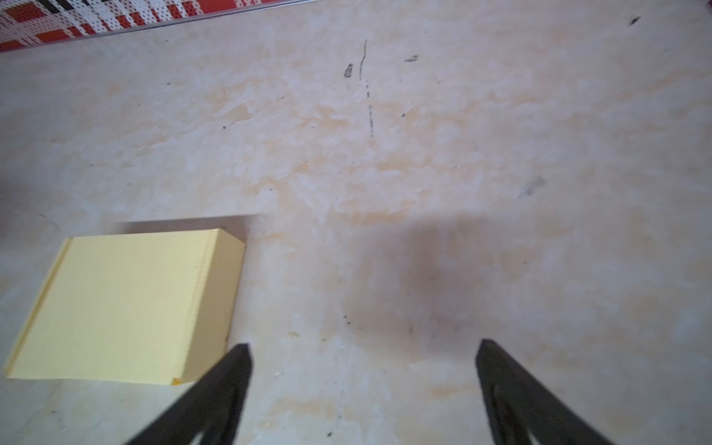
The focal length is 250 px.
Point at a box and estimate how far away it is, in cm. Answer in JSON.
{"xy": [129, 317], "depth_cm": 18.5}
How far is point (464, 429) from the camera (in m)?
0.16
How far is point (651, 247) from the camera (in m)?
0.19
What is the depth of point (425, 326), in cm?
19.0
